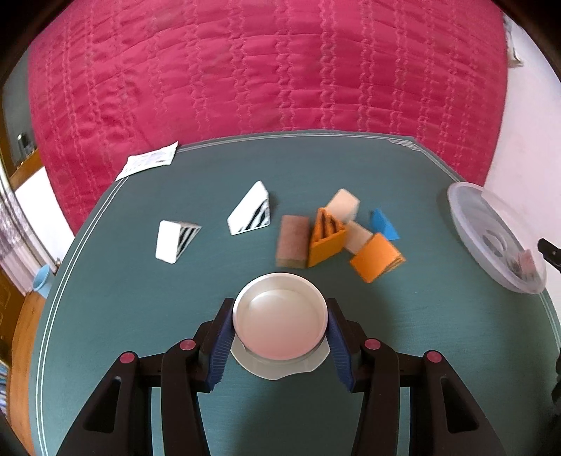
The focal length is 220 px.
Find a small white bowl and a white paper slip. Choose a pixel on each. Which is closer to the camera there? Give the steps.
Small white bowl: pixel (279, 317), depth ≈ 10.1 cm
White paper slip: pixel (162, 157), depth ≈ 39.6 cm
Depths: 10.1 < 39.6
Closer: small white bowl
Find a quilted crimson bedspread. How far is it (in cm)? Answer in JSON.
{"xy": [217, 84], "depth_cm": 37.1}
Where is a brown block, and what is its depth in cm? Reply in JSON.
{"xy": [291, 244], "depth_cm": 20.1}
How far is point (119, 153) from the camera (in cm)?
42.0
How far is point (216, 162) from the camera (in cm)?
36.4
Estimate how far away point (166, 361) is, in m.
0.060
